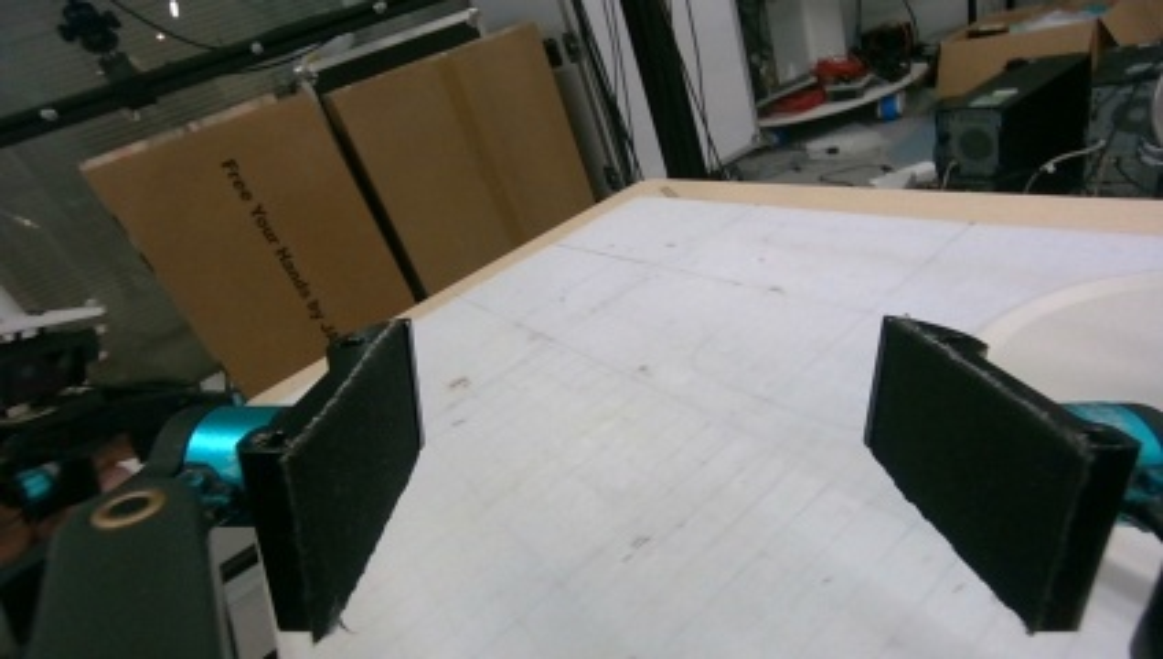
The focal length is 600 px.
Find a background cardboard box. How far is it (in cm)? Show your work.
Location: (231, 199)
Edge pixels: (162, 283), (352, 180)
Size in the image = √((352 - 162)² + (283 - 180)²) = 216 px
True size ≈ 62.4 cm
Depth = focal length · true size / size in the image = 600 · 62.4 / 216 = 173.3 cm
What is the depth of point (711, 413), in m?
0.342
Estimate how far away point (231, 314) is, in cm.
182.4
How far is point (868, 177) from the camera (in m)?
2.127
